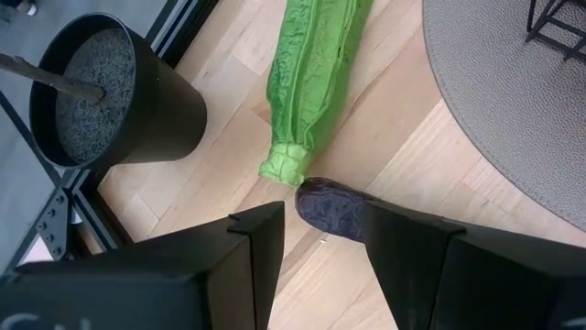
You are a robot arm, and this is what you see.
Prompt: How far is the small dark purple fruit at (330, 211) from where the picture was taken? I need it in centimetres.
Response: 20.8 cm.

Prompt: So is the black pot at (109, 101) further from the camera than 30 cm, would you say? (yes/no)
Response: No.

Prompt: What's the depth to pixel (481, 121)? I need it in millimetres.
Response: 211 mm.

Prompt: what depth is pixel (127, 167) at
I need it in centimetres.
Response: 33.8 cm.

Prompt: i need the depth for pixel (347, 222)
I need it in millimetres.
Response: 202 mm.

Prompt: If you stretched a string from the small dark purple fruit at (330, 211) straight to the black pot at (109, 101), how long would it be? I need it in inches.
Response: 6.8 in.

